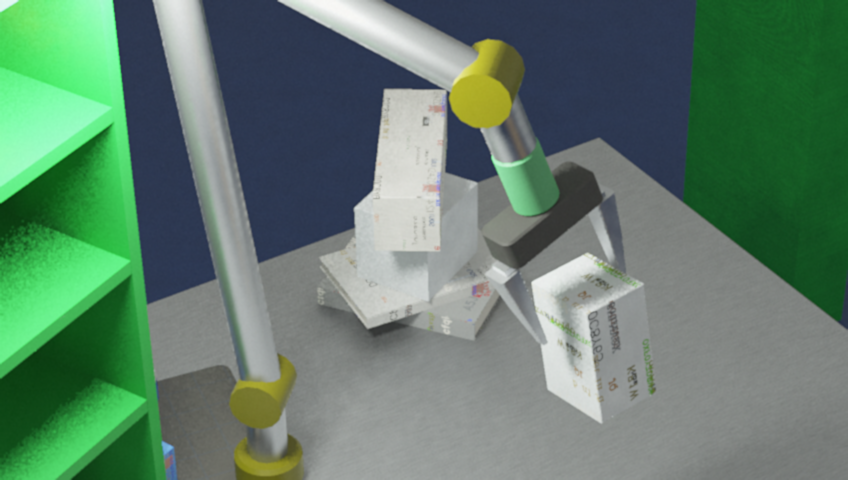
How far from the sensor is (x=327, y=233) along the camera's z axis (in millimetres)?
3676

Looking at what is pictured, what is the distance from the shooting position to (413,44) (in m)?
1.753

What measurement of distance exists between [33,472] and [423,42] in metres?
0.522

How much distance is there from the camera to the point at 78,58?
5.822 ft

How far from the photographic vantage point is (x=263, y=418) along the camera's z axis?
2055mm

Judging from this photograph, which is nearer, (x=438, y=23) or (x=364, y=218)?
(x=364, y=218)

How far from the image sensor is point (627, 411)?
7.260ft

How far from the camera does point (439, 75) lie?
1757 millimetres

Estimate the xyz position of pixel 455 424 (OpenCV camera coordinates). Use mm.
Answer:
(32, 190, 2200)

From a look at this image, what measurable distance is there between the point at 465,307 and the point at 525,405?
0.152m

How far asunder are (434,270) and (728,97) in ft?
3.789

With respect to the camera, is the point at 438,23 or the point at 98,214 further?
the point at 438,23

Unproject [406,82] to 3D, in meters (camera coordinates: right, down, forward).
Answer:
(-0.033, -0.300, 4.074)

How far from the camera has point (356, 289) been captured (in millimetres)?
2327

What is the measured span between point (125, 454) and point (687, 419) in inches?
22.87

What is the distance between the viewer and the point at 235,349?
6.656ft

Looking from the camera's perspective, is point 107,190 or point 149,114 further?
point 149,114
